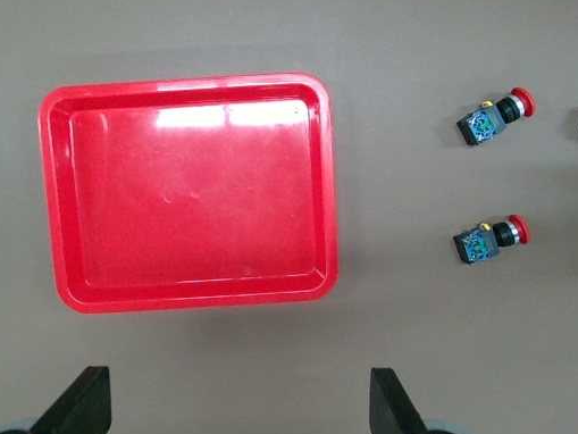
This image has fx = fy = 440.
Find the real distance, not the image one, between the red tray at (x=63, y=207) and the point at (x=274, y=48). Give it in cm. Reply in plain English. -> Straight-line distance, the red tray at (x=63, y=207) to the point at (x=274, y=48): 31.2 cm.
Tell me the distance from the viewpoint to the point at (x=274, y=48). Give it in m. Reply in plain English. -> From the viewpoint of this photo, the point at (x=274, y=48) is 0.518 m away.
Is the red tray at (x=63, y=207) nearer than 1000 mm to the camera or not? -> Yes.
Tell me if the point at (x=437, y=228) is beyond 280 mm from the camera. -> Yes.
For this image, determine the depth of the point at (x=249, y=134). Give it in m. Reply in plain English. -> The point at (x=249, y=134) is at a depth of 0.527 m.
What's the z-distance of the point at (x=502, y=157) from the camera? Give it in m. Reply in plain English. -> The range from the camera to the point at (x=502, y=157) is 0.550 m.
